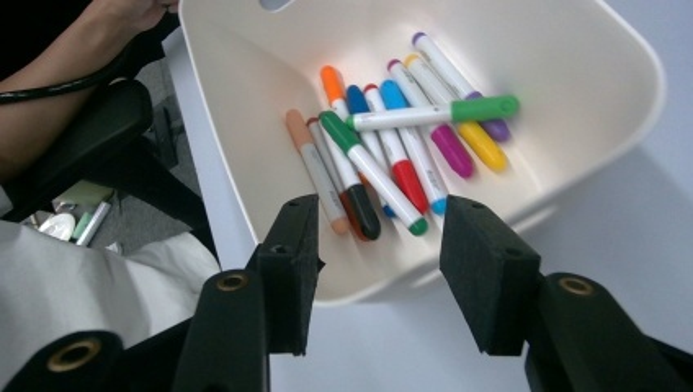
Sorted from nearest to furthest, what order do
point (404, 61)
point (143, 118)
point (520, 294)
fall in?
point (520, 294) → point (404, 61) → point (143, 118)

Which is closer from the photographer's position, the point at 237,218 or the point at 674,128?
the point at 674,128

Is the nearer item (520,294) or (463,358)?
(520,294)

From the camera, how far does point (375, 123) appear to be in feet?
0.974

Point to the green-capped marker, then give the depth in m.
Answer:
(442, 113), 0.281 m

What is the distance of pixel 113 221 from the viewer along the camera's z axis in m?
1.399

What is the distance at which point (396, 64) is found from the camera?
32.5cm

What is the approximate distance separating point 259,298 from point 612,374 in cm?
5.5

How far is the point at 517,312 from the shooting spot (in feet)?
0.238

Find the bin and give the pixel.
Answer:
(572, 49)

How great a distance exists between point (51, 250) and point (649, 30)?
0.609m

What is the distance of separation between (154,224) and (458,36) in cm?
131.6

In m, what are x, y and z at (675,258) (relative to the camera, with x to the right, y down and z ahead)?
(0.213, 0.041, 0.228)

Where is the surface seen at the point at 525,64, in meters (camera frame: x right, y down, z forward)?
(0.124, -0.090, 0.243)

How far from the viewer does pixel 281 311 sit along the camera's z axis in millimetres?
76

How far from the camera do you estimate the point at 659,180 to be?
244mm

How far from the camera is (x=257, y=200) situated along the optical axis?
187mm

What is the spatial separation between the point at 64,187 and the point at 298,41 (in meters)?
0.351

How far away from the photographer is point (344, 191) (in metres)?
0.302
